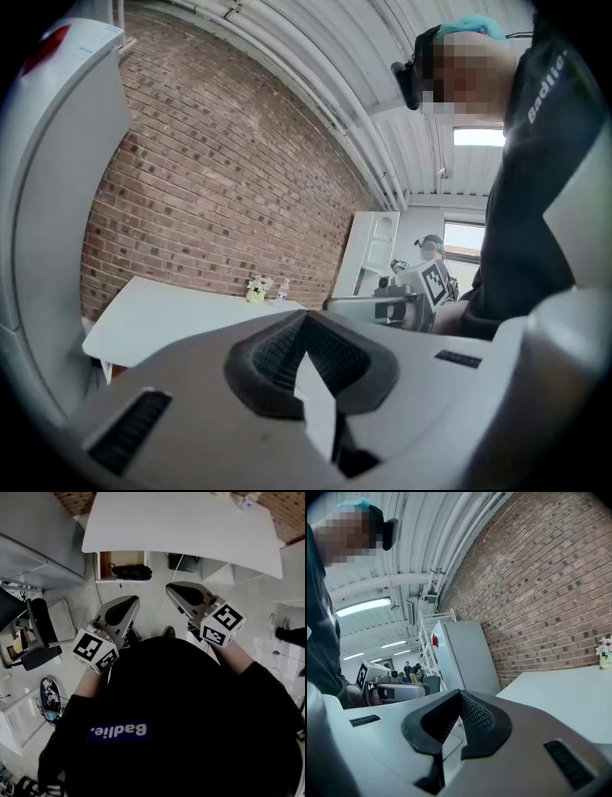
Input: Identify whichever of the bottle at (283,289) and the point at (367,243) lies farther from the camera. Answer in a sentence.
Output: Comparing the bottle at (283,289) with the point at (367,243), the object at greater depth is the point at (367,243).
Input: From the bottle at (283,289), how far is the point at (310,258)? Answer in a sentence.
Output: The distance from the bottle at (283,289) to the point at (310,258) is 48.4 cm.
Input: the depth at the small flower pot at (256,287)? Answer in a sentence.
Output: The distance from the camera to the small flower pot at (256,287) comes out to 91.1 cm.
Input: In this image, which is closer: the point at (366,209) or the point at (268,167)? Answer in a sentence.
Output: Of the point at (366,209) and the point at (268,167), the lower depth value goes to the point at (268,167).
